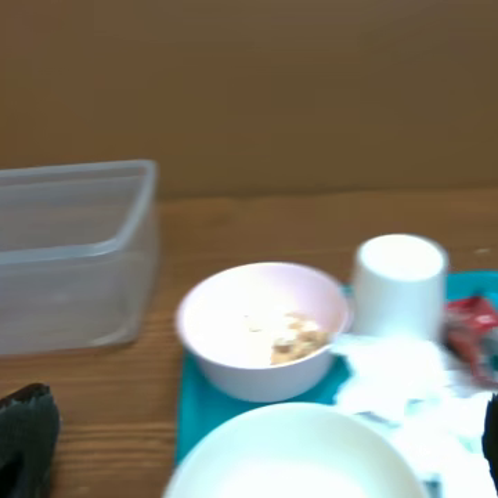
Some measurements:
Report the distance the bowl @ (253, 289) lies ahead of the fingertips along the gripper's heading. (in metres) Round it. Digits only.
0.25
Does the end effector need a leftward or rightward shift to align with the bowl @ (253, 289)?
left
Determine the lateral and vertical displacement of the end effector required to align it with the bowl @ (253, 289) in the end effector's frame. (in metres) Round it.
left 0.02 and down 0.12
